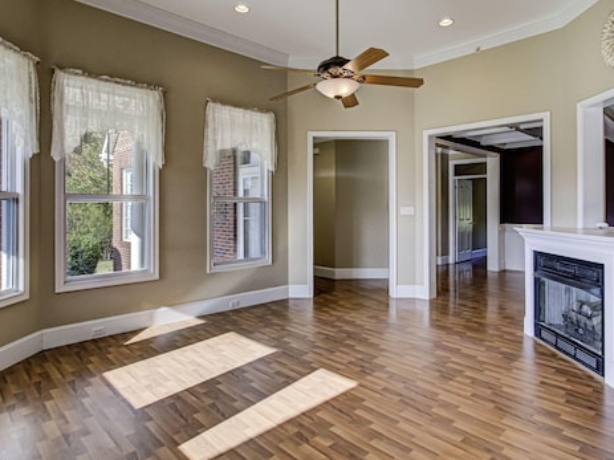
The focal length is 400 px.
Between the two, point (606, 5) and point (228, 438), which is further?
point (606, 5)

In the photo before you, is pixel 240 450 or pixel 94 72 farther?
pixel 94 72

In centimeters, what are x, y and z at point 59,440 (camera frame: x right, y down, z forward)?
(-136, 115, 228)

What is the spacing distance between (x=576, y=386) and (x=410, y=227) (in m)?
2.95

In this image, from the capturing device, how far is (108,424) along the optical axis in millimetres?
2436

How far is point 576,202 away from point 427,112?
2.16 m

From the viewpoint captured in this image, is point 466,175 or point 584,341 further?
point 466,175

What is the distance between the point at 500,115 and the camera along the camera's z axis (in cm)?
460

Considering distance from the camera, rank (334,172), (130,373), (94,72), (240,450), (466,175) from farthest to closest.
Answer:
(466,175)
(334,172)
(94,72)
(130,373)
(240,450)

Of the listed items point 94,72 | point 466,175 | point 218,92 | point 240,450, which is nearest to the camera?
point 240,450

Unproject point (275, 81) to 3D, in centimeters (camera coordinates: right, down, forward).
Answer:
(-43, -201, 526)

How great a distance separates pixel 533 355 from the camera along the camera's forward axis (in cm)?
344

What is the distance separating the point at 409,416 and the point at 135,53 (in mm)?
4112

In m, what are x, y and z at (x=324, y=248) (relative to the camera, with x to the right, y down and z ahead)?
(0.34, 0.34, 7.56)

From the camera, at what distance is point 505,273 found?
24.9ft

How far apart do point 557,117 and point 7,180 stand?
17.3 feet

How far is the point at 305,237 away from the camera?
219 inches

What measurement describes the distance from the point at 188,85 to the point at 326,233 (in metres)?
3.87

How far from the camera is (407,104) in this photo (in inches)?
212

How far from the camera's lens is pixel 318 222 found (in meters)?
7.66

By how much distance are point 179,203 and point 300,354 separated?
7.06 ft

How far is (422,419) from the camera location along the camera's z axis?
244 centimetres

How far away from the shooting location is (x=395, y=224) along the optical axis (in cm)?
555
